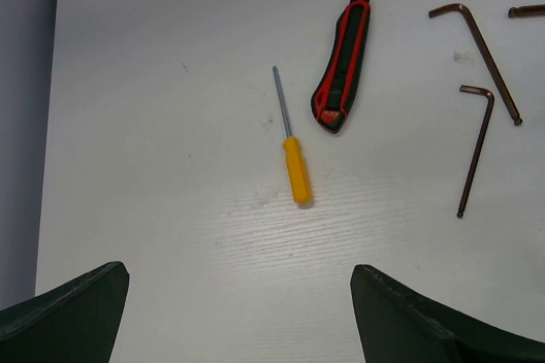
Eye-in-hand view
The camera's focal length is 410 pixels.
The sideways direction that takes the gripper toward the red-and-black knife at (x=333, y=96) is right.
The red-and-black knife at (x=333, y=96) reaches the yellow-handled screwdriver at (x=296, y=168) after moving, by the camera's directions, 3.7 cm left, 7.1 cm down and 0.7 cm back.
